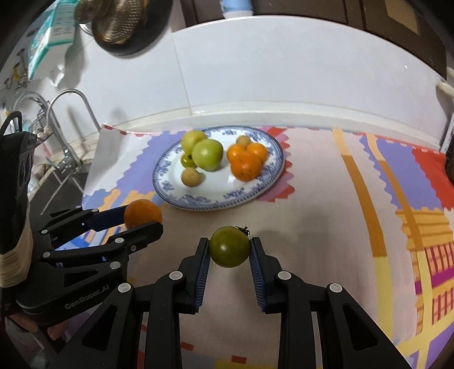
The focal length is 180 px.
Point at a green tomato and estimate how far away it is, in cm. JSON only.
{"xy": [229, 243], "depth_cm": 10.3}
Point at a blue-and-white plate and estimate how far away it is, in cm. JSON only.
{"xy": [220, 190], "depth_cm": 23.9}
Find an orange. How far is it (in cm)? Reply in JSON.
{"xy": [141, 212], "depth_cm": 13.8}
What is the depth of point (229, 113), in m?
0.34
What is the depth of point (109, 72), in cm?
28.5
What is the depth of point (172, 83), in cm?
31.3
